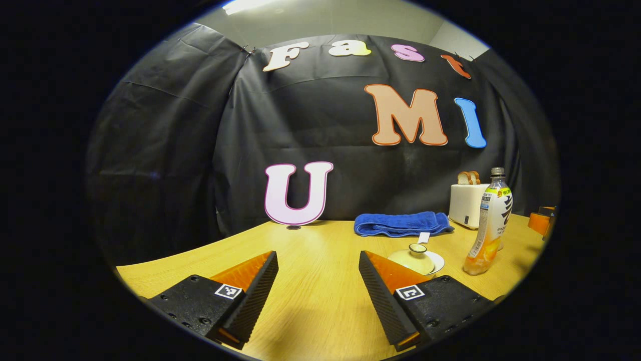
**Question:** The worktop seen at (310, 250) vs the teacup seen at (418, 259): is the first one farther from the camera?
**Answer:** yes

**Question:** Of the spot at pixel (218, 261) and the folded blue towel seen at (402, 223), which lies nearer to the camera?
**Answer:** the spot at pixel (218, 261)

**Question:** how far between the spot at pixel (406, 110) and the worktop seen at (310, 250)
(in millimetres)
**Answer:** approximately 693 millimetres

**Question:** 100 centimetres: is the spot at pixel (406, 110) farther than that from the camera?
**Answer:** no

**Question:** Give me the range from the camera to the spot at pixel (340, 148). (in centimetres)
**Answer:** approximately 66.3 centimetres

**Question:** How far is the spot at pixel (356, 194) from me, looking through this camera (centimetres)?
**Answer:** approximately 67.3 centimetres

